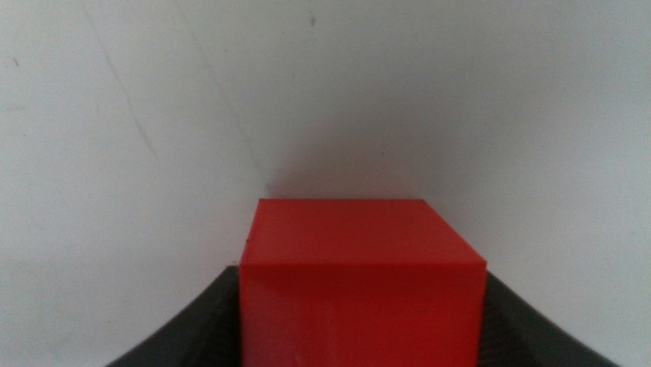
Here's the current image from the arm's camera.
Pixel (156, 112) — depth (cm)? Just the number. 13.3
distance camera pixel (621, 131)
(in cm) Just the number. 14.3
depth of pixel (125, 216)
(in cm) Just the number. 14.1
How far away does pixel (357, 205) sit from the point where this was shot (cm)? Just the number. 13.7
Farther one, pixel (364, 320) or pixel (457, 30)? pixel (457, 30)
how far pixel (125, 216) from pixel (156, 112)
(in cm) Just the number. 3.3
